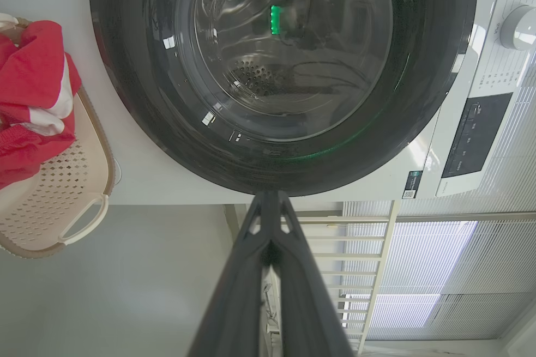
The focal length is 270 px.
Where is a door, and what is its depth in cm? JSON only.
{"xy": [139, 101], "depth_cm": 40.1}
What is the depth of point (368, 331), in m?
2.55
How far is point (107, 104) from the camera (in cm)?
45.6
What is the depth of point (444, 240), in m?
1.75
